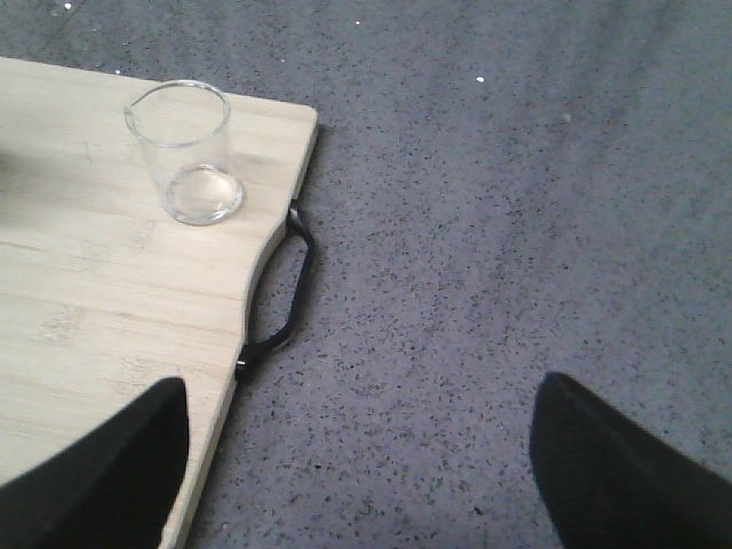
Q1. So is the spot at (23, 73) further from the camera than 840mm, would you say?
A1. no

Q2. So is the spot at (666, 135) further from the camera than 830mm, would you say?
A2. no

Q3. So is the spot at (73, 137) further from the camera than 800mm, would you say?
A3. no

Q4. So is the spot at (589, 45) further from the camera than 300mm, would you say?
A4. yes

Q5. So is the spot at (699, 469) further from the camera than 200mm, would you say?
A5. no

